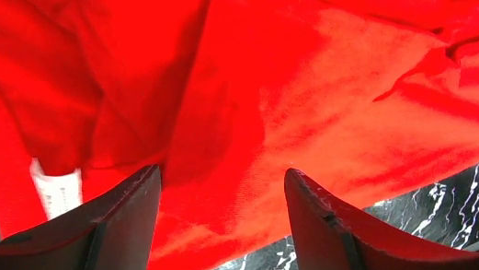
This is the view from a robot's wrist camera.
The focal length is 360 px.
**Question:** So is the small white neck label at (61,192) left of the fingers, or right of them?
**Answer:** left

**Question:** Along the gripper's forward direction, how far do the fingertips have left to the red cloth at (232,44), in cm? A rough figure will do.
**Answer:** approximately 4 cm

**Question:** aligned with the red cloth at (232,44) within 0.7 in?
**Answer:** no

